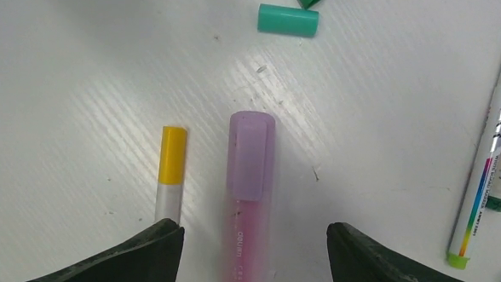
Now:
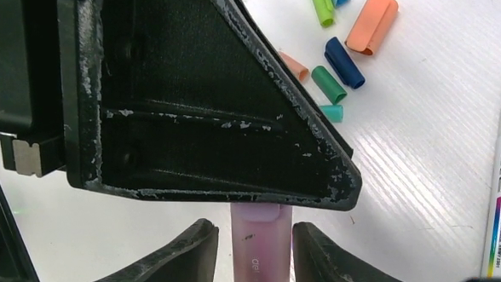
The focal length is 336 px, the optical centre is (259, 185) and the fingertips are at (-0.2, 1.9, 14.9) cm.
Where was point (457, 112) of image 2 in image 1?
[456, 44]
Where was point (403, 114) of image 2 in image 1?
[394, 38]
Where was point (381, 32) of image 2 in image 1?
out of view
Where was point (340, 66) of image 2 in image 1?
out of view
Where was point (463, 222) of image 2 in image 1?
[441, 183]
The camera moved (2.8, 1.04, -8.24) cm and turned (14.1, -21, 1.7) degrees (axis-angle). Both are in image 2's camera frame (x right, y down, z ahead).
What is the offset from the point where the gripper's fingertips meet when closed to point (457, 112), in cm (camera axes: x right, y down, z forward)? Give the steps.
Match in image 1: (456, 44)
Lens distortion: small
Without the rotation = (456, 44) rotated by (-14.1, 21, -1.7) degrees = (642, 94)
Parallax in x = 642 - 457 = 185 px
Pixels from centre = 642 - 259 = 383 px
Depth = (focal length * move right - pixels from centre * move ahead) / parallax = (336 * 2.8 - 383 * (-8.24)) / 185 = (940.8 - (-3155.92)) / 185 = 4096.72 / 185 = 22.1 cm
Right of the camera = (x - centre x) * depth / focal length = (457 - 259) * 22.1 / 336 = 13.0 cm
Down from the camera = (y - centre y) * depth / focal length = (112 - 185) * 22.1 / 336 = -4.8 cm
Offset = (right, down, depth) - fingertips = (13.0, -4.8, 22.1) - (-0.2, 1.9, 14.9) = (13.2, -6.7, 7.2) cm
Would closing now pinch that exact spot? no
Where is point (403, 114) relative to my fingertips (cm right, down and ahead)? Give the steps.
Match in image 1: (394, 38)
Lens distortion: small
Without the rotation = (394, 38) rotated by (-14.1, 21, -1.7) degrees = (545, 100)
Parallax in x = 545 - 403 = 142 px
Pixels from centre = 545 - 259 = 286 px
Depth = (focal length * move right - pixels from centre * move ahead) / parallax = (336 * 2.8 - 286 * (-8.24)) / 142 = (940.8 - (-2356.64)) / 142 = 3297.44 / 142 = 23.2 cm
Right of the camera = (x - centre x) * depth / focal length = (403 - 259) * 23.2 / 336 = 9.9 cm
Down from the camera = (y - centre y) * depth / focal length = (114 - 185) * 23.2 / 336 = -4.9 cm
Offset = (right, down, depth) - fingertips = (9.9, -4.9, 23.2) - (-0.2, 1.9, 14.9) = (10.1, -6.8, 8.3) cm
Would closing now pinch that exact spot? no
